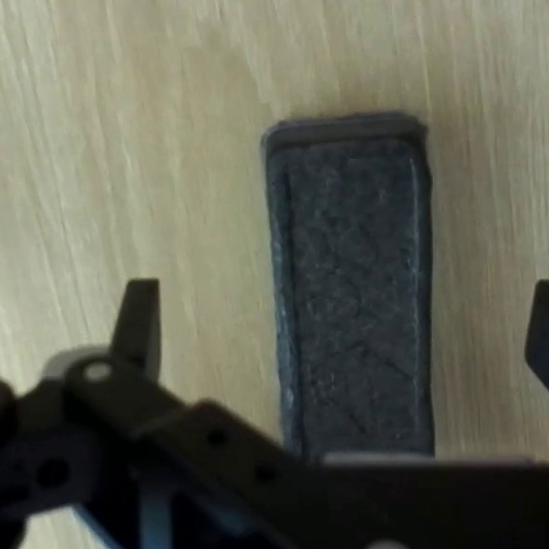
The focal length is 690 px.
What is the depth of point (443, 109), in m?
0.22
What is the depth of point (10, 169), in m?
0.24
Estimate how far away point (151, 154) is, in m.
0.23
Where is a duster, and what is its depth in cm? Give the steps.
Location: (357, 293)
Opposite edges: (275, 292), (430, 282)
Span in the image = √((430 - 275)² + (292 - 282)²) = 155 px
Actual span ≈ 4.7 cm
Distance = focal length × actual span / span in the image = 690 × 4.7 / 155 = 20.9 cm
